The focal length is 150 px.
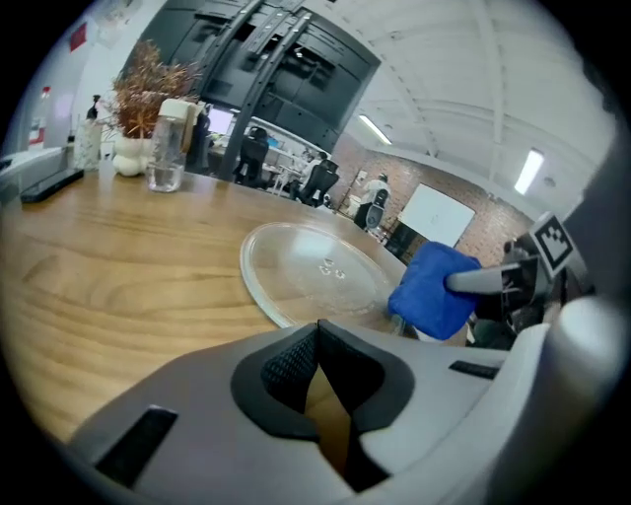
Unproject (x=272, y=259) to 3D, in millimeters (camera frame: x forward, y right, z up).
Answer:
(179, -55, -11)

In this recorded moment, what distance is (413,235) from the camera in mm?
3050

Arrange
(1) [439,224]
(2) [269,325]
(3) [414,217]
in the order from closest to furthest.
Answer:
1. (2) [269,325]
2. (1) [439,224]
3. (3) [414,217]

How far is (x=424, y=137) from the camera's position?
2374mm

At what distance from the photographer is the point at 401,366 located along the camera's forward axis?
0.047 m

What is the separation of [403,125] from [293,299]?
4.298 m

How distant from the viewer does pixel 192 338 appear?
7.5 cm

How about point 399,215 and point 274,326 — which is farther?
point 399,215

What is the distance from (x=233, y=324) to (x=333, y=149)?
0.844 meters

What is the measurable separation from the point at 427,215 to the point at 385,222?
1.240 meters

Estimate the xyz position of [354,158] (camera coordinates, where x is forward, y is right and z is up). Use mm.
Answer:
(4123, 1165, 2885)

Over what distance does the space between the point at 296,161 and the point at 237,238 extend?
324.0 cm

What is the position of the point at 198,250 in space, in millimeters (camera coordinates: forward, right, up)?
(141, -132, 1)

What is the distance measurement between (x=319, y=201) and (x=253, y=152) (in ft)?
4.317

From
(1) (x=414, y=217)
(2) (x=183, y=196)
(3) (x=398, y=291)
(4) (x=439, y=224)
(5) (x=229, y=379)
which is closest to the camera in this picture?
(5) (x=229, y=379)

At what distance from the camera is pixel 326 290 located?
0.177 metres

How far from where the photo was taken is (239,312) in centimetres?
11.1

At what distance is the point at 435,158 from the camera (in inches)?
109.27

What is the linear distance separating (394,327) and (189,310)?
0.715 feet

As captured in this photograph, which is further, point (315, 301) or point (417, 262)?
point (417, 262)

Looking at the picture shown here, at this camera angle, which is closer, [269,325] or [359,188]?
[269,325]

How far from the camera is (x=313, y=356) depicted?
0.088 metres

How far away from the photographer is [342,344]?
75 mm
